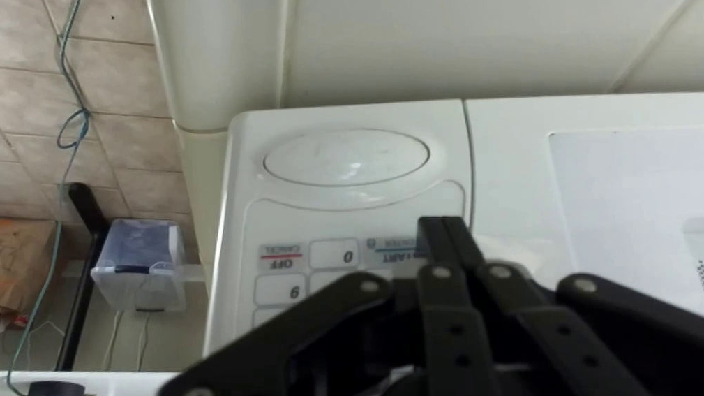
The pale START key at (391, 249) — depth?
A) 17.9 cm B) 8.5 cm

A)

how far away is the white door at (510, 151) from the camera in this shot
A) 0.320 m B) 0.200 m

B)

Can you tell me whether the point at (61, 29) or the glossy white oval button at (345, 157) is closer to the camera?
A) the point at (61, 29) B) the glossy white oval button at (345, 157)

B)

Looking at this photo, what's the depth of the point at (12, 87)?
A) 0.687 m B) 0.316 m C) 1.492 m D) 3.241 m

C)

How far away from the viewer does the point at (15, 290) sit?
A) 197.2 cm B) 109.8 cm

A)

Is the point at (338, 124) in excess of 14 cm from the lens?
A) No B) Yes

B)

